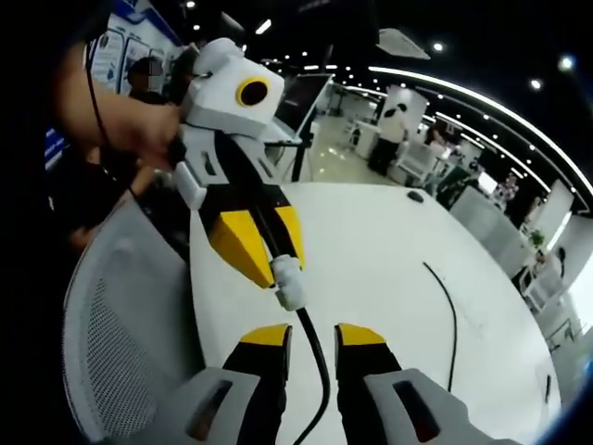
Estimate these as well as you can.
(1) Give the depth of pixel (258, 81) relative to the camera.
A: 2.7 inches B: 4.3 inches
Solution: B
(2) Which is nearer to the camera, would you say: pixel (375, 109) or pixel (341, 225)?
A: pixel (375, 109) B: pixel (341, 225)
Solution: B
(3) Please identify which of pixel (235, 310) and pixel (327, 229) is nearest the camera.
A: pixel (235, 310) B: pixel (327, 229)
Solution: A
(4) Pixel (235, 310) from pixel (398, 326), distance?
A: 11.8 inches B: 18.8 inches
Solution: A
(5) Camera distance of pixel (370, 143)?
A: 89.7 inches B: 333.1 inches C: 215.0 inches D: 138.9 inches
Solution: D
